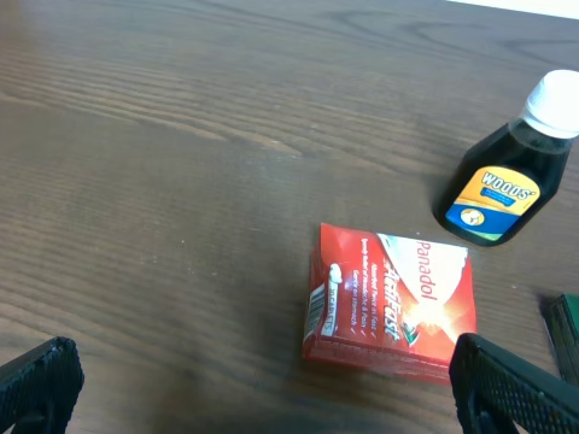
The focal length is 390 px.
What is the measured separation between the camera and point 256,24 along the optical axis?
1.424 feet

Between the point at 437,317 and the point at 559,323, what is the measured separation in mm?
86

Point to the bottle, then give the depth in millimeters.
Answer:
(506, 175), 229 millimeters

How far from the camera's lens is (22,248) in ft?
0.758

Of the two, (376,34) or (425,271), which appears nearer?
(425,271)

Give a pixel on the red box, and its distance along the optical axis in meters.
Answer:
[387, 299], 0.202 meters

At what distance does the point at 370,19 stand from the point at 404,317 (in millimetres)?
389

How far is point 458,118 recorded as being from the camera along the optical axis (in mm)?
361

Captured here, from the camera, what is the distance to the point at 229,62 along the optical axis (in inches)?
15.01

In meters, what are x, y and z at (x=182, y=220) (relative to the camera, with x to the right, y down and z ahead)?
(-0.072, 0.002, 0.259)

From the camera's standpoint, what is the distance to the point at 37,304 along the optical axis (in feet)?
0.693

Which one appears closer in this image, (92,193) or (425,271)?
(425,271)

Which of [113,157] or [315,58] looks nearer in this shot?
[113,157]

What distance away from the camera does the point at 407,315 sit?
0.652ft

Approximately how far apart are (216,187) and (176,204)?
0.103 feet

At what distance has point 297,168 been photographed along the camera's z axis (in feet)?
0.987

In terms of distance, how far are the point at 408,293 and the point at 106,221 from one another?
0.627 ft

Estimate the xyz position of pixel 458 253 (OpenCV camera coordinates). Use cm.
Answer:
(9.4, 2.1, 22.7)

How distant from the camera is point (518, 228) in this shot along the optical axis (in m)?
0.256
